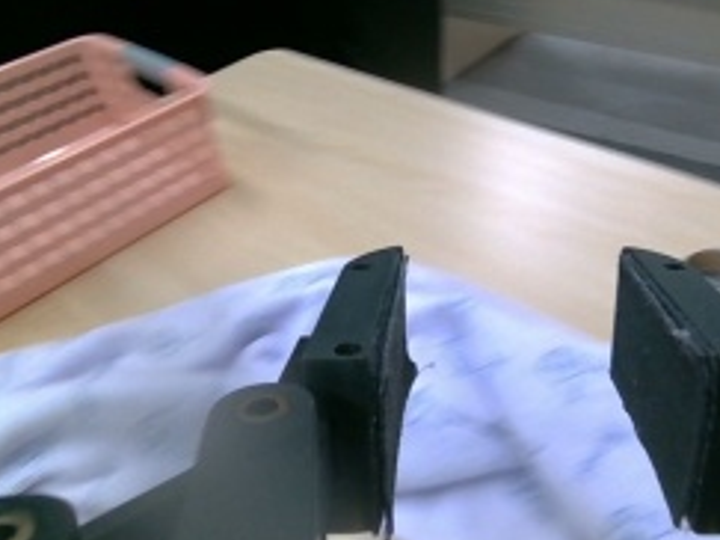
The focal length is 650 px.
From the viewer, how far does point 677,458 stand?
7.6 centimetres

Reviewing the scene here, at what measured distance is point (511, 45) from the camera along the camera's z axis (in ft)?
6.695

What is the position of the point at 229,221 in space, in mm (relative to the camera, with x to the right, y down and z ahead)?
(-93, -36, 489)

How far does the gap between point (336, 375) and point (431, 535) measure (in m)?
0.229

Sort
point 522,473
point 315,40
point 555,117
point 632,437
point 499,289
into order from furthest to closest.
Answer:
point 555,117, point 315,40, point 499,289, point 522,473, point 632,437

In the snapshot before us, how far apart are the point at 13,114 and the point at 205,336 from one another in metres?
0.330

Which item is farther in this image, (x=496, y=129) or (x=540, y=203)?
(x=496, y=129)

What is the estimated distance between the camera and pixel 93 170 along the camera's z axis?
1.465ft

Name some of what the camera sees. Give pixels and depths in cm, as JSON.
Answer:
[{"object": "cloth", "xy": [525, 407], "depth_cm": 27.3}]

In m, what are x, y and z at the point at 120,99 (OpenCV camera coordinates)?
(-0.212, -0.153, 0.612)

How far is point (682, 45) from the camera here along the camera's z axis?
1301mm

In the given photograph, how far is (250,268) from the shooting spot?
0.442 m

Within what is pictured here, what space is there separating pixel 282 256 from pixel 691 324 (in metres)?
0.382

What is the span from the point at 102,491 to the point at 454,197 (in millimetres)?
277

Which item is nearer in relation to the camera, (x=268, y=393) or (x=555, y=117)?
(x=268, y=393)

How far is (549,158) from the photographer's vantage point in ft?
1.538

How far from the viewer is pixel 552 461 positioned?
255 millimetres

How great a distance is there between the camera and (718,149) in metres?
1.415
